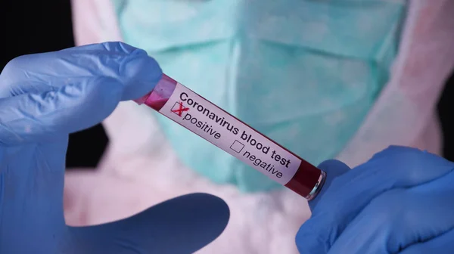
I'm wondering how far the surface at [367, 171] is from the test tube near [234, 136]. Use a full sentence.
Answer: A string stretched from the test tube near [234, 136] to the surface at [367, 171] would measure 5.8 cm.
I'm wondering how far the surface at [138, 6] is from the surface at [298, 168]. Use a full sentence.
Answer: A string stretched from the surface at [298, 168] to the surface at [138, 6] would measure 12.9 cm.
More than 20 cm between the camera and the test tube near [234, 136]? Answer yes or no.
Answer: Yes
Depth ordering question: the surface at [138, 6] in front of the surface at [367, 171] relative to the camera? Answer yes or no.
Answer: No
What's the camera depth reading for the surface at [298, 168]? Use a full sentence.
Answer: The depth at the surface at [298, 168] is 29.4 cm.
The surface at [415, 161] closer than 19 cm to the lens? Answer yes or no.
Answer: No
